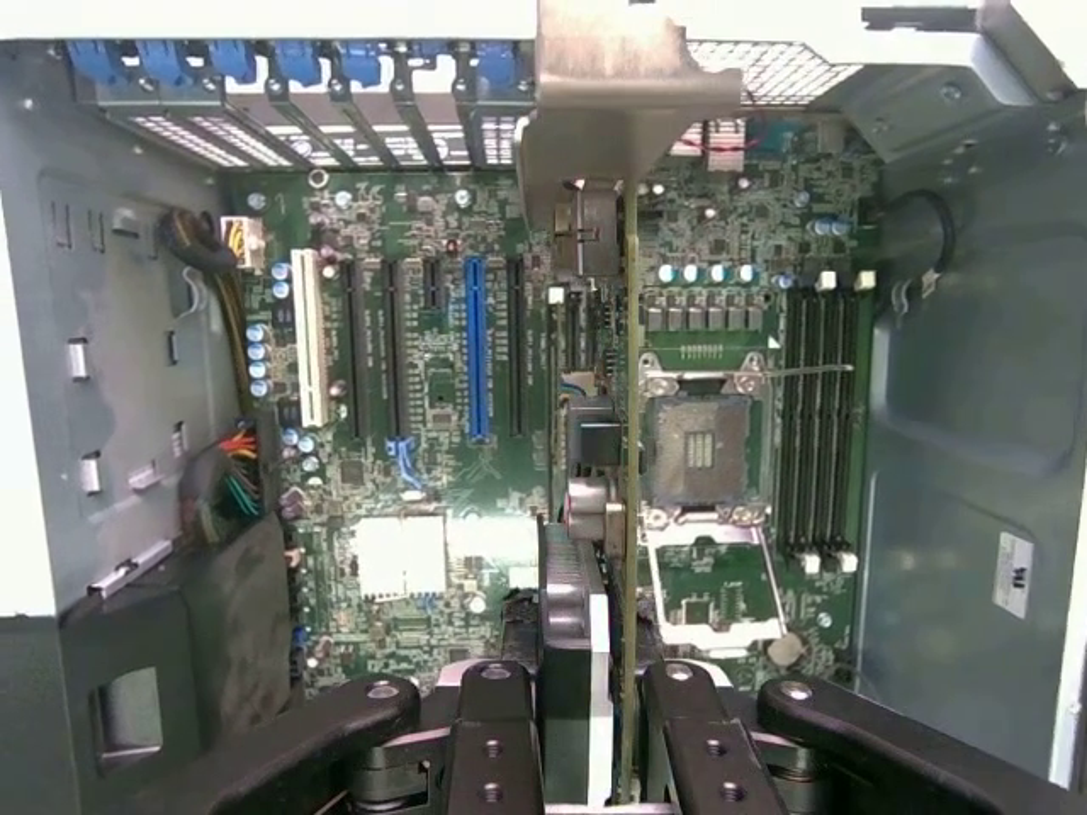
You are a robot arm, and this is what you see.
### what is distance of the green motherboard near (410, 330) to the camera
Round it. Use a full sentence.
The camera is separated from the green motherboard near (410, 330) by 34 centimeters.

